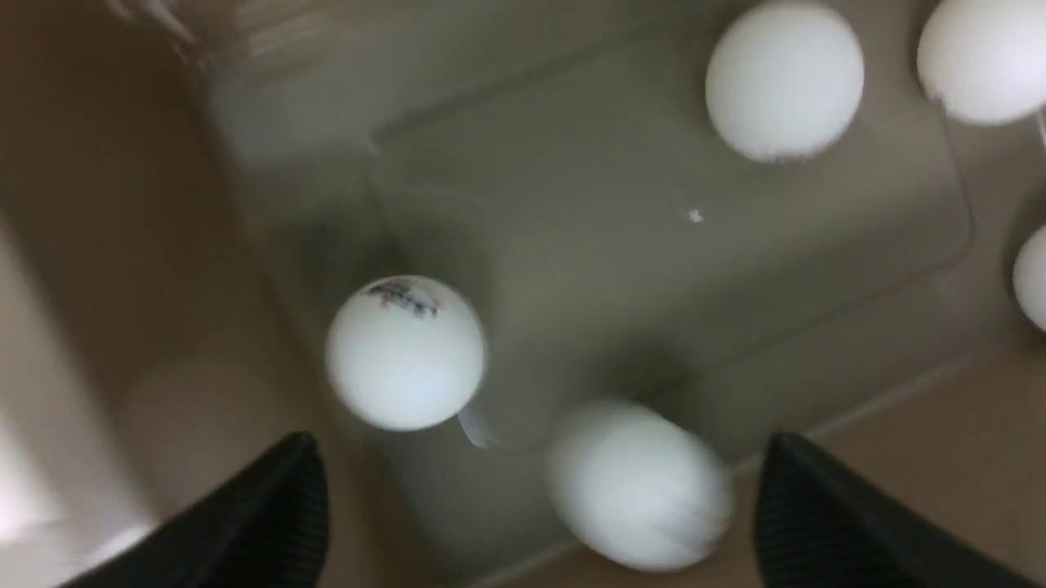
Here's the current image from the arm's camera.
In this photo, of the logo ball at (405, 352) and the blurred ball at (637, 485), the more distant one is the blurred ball.
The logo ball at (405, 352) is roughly 3.9 cm across.
